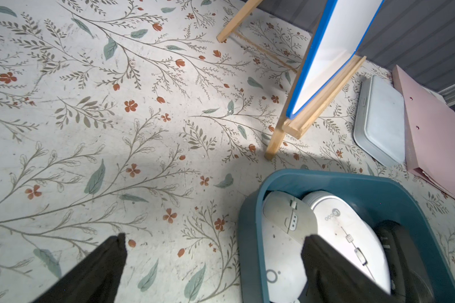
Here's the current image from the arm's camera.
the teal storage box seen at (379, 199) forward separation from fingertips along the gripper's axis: 13.8 centimeters
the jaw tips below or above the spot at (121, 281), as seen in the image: above
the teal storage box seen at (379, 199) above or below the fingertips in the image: above
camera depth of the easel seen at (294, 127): 20.1 centimeters
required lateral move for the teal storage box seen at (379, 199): right
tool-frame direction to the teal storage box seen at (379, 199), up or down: down
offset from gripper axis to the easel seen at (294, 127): right: 8.9 centimeters, up: 0.7 centimeters
